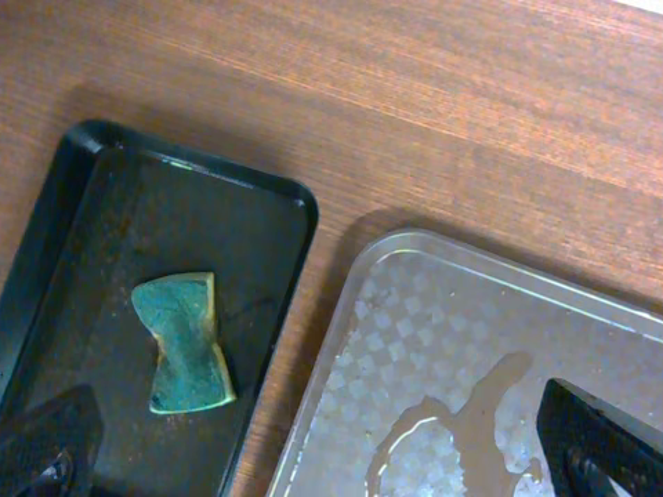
- the spot at pixel x=539, y=129 distance from viewpoint: 14.0 inches.
- camera range to the black tray near x=66, y=256: 13.3 inches.
- real distance the spot at pixel x=365, y=83 to the black tray near x=66, y=256: 10.5 inches.
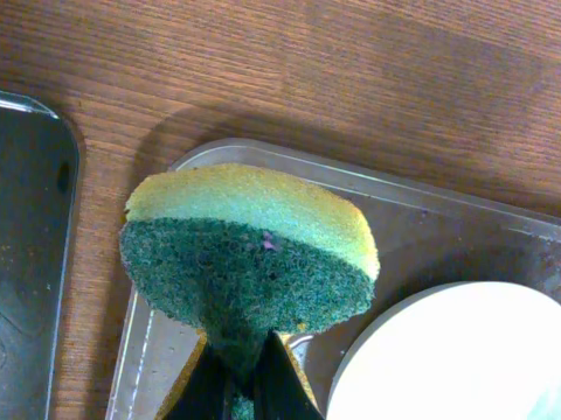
- the spot at pixel x=35, y=224 distance from viewpoint: 7.7 inches.
- camera range to the spot at pixel x=14, y=116: 7.2 inches.
- real distance the spot at pixel x=35, y=224 to the spot at pixel x=343, y=337: 7.9 inches.
